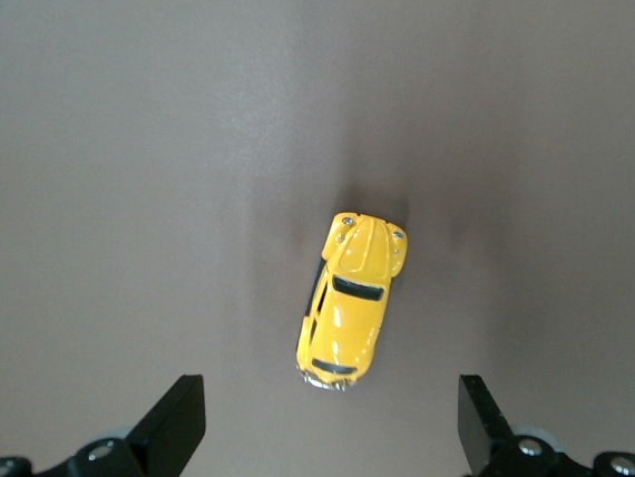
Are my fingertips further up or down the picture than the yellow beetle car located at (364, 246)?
In the picture, the fingertips appear further down.
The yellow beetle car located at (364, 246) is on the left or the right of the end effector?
right
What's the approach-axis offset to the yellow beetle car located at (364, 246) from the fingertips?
That'd be 8.3 centimeters.
